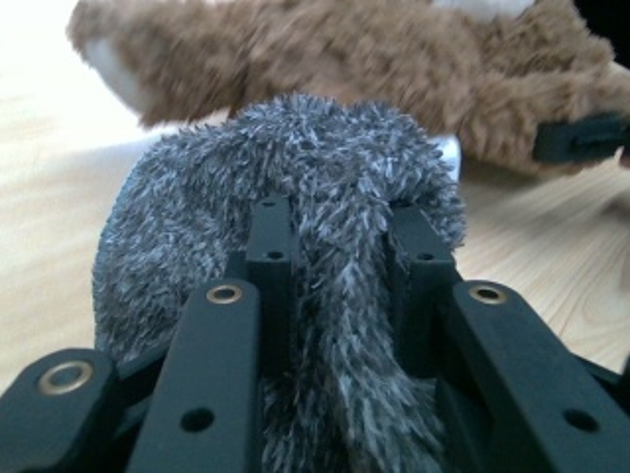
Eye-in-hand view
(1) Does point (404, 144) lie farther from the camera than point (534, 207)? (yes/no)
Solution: no
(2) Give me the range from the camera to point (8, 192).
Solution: around 24.5 centimetres
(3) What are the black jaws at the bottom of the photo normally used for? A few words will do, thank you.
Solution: Gripping and picking up objects
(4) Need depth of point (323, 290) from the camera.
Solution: around 8.9 centimetres
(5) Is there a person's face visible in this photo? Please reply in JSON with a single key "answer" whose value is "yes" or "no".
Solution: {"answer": "no"}
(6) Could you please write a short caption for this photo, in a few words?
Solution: Gripper holding a fuzzy item
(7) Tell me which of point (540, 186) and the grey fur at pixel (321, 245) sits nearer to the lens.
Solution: the grey fur at pixel (321, 245)
